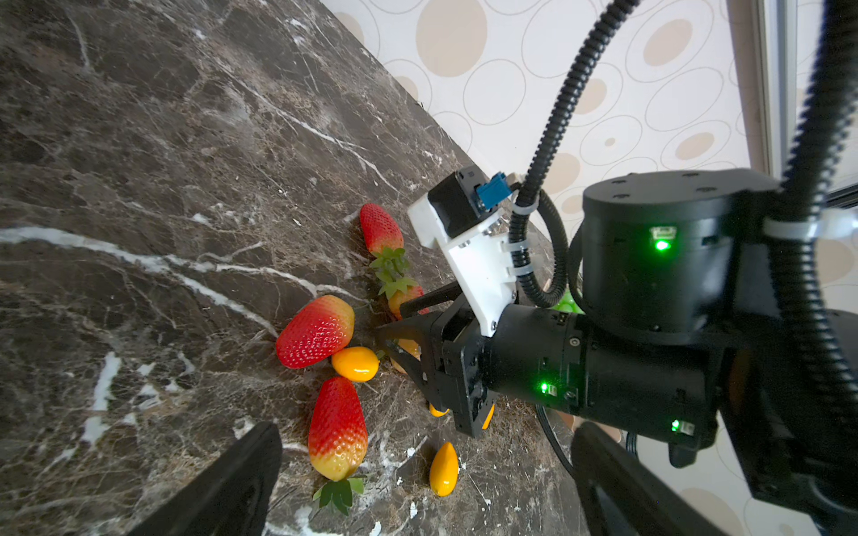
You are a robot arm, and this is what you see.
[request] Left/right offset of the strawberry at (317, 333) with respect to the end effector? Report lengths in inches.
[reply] left by 2.9 inches
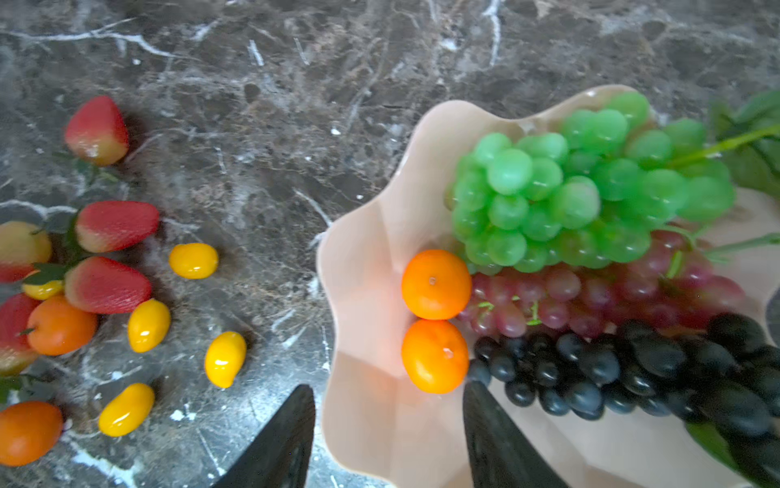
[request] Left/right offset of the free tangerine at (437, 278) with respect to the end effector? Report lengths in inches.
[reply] right by 1.2 inches
